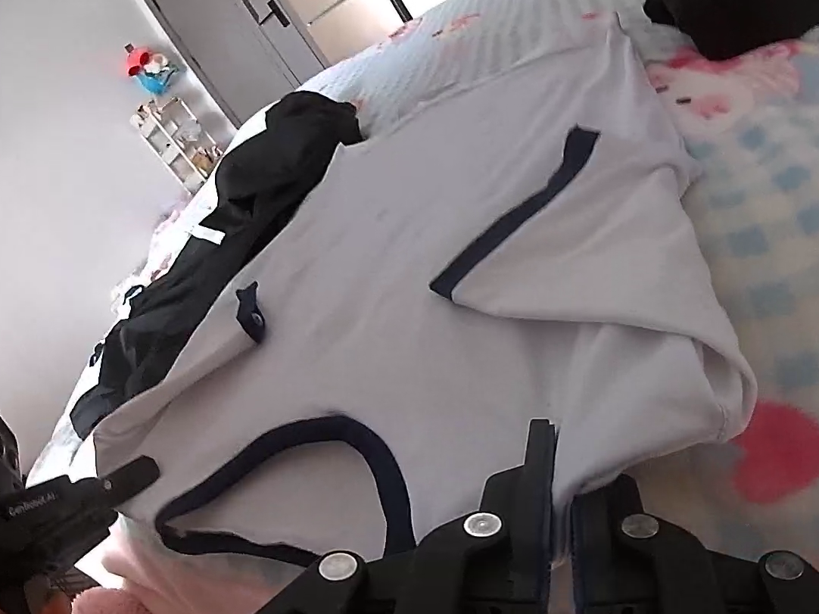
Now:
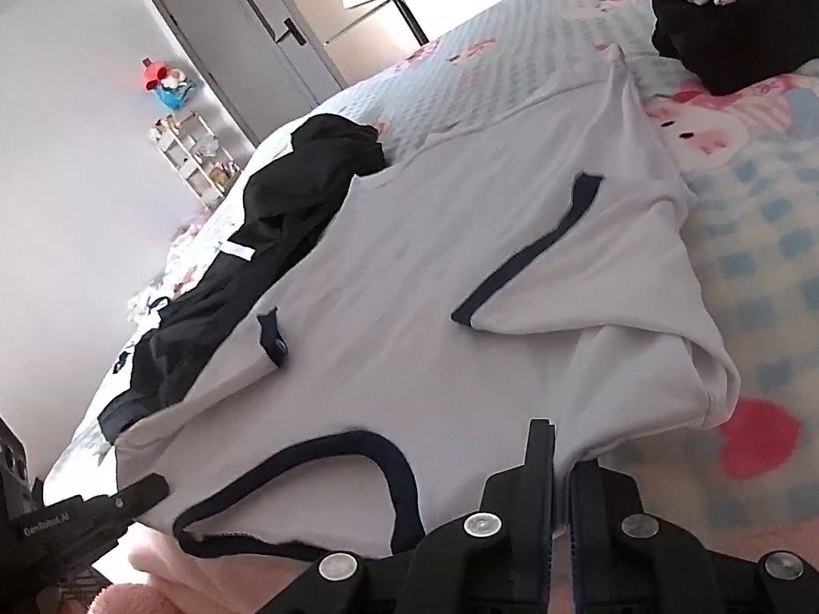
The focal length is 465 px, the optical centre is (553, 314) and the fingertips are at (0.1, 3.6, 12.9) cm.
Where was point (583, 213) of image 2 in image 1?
[577, 172]
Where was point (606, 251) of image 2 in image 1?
[602, 224]
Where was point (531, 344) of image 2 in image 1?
[521, 325]
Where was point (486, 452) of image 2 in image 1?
[476, 444]
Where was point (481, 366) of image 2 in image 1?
[466, 345]
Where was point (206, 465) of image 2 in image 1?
[186, 452]
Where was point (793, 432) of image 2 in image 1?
out of view
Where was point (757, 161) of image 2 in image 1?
[765, 127]
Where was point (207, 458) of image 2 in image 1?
[188, 444]
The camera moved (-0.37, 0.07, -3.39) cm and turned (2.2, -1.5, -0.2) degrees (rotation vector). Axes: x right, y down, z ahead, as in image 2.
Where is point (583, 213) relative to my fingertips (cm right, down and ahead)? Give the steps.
Match in image 1: (577, 172)
Lens distortion: too large to triangulate
Depth ≈ 24.5 cm
Right of the camera = (x - centre x) × depth / focal length = (583 - 553) × 24.5 / 465 = 1.6 cm
Down from the camera = (y - centre y) × depth / focal length = (213 - 314) × 24.5 / 465 = -5.3 cm
From the fingertips = (right, down, depth) - fingertips = (1.6, -5.3, 24.5) - (0.1, 3.6, 12.9) = (1.5, -8.9, 11.6) cm
Between the fingers? no
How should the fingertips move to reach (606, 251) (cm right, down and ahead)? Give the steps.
Match in image 1: (602, 224)
Lens distortion: small
Corrected for the turn = (602, 224) rotated by (-2.2, 1.5, 0.2) degrees = (614, 242)
Disparity in y = 242 - 251 = -9 px, too small to triangulate
Depth ≈ 21.2 cm
Right of the camera = (x - centre x) × depth / focal length = (606 - 553) × 21.2 / 465 = 2.4 cm
Down from the camera = (y - centre y) × depth / focal length = (251 - 314) × 21.2 / 465 = -2.9 cm
From the fingertips = (right, down, depth) - fingertips = (2.4, -2.9, 21.2) - (0.1, 3.6, 12.9) = (2.3, -6.5, 8.3) cm
Between the fingers? no
